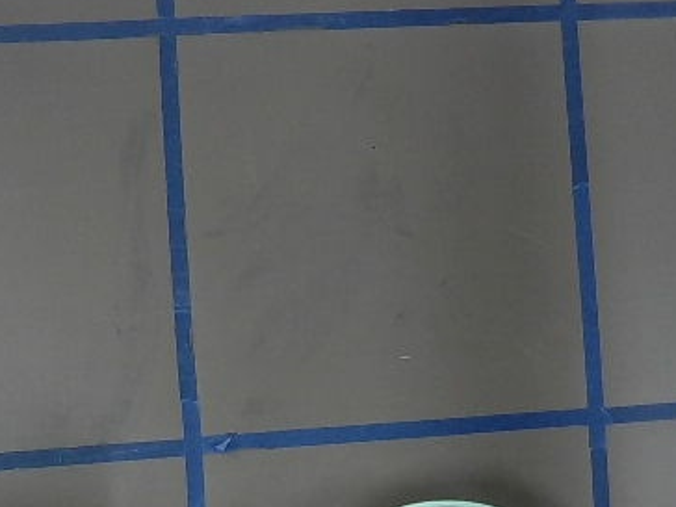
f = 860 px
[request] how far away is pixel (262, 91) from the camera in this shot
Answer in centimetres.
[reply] Around 49.3 centimetres.
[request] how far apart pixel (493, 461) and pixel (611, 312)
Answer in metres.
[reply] Around 0.112 metres.
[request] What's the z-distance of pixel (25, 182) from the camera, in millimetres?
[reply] Around 469 millimetres.
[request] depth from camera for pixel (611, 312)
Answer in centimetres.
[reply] Around 52.0 centimetres.
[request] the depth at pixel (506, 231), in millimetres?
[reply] Around 512 millimetres.
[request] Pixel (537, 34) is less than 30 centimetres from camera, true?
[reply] No.
